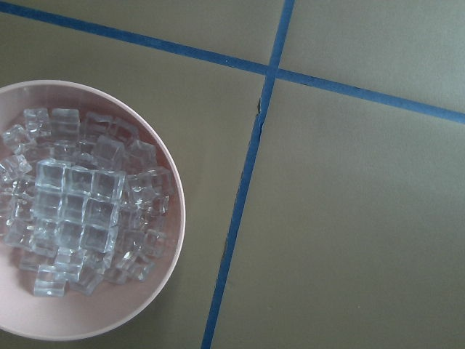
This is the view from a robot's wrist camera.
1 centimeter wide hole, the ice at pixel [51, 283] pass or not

no

